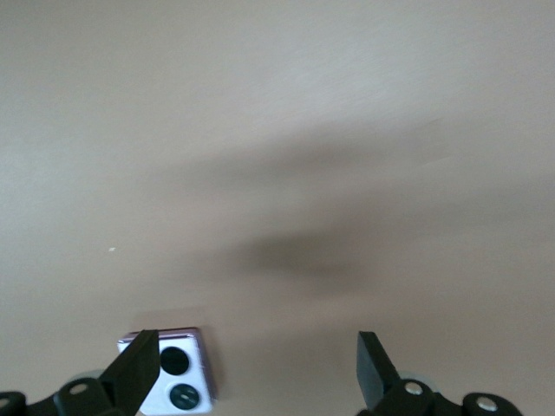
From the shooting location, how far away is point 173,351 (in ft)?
0.989

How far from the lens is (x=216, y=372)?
32.3 centimetres

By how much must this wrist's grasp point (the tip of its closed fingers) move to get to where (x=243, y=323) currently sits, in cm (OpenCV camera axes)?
(-2.3, 4.0, 14.1)

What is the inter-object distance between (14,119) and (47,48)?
0.215 feet

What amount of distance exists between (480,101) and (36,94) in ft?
1.115

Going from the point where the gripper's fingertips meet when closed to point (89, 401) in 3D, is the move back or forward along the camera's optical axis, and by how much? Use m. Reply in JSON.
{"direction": "back", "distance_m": 0.066}

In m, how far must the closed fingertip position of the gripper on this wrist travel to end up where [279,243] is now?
0.122

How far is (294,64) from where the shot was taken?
0.243 m

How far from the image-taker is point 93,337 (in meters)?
0.327

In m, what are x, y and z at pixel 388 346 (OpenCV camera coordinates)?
(0.095, 0.119, 0.296)

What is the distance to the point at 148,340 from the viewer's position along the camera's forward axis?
0.139 meters

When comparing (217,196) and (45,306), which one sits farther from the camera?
(45,306)

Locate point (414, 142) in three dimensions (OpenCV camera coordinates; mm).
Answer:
(100, -51, 249)

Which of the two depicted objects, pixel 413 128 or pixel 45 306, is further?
pixel 45 306

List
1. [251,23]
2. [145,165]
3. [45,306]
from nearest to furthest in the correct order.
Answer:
[251,23] → [145,165] → [45,306]

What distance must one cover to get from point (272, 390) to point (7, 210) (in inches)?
11.59

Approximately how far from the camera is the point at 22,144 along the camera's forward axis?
0.280m

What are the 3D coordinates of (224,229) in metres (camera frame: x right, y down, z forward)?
(-0.047, 0.015, 0.283)

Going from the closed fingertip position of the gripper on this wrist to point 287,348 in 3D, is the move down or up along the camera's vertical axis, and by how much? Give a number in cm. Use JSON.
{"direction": "down", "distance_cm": 6.3}

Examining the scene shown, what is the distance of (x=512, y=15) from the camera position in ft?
0.726

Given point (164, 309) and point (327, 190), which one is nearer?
point (327, 190)

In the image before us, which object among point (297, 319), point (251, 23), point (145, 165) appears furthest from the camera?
point (297, 319)

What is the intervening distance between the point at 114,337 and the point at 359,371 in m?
0.272

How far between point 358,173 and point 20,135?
0.280 meters

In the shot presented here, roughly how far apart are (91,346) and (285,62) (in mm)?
320

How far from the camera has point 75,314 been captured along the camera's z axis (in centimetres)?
32.1

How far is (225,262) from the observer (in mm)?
290
